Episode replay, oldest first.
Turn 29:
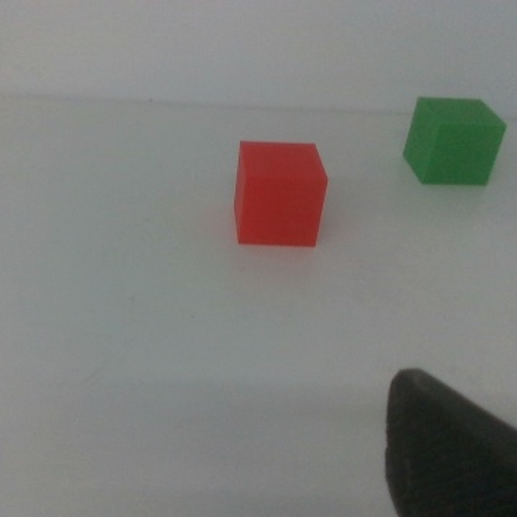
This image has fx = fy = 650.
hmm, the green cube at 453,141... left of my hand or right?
right

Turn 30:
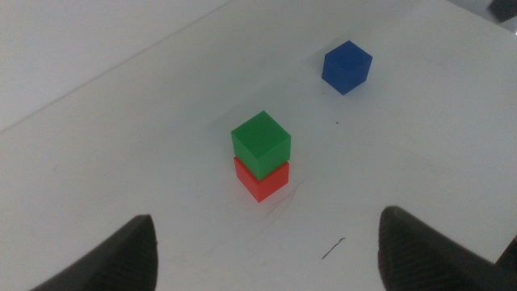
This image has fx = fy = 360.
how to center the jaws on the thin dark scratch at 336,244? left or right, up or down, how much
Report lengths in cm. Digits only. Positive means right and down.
[9.1, 20.7]

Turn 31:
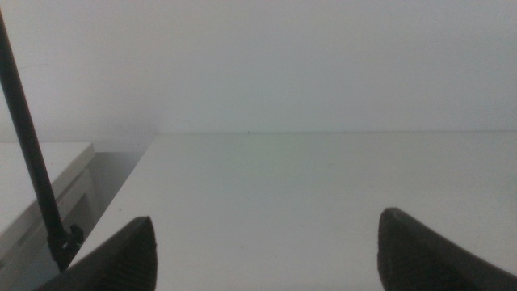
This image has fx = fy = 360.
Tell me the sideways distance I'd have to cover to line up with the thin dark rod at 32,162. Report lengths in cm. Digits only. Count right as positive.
-28.0

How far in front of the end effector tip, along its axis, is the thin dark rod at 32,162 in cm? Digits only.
31.4

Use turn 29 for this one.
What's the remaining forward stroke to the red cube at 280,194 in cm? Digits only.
29.0

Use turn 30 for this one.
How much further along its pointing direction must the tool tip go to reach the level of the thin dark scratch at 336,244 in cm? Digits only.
27.0

